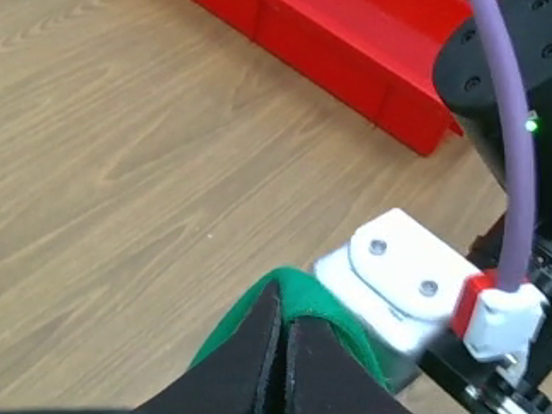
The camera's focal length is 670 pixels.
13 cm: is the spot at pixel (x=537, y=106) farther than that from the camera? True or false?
True
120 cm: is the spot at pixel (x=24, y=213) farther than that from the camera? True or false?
False
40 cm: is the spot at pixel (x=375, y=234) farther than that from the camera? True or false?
False
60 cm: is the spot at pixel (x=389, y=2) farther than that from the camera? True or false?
True
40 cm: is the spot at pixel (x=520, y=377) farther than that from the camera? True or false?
False
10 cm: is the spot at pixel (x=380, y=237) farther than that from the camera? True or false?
True
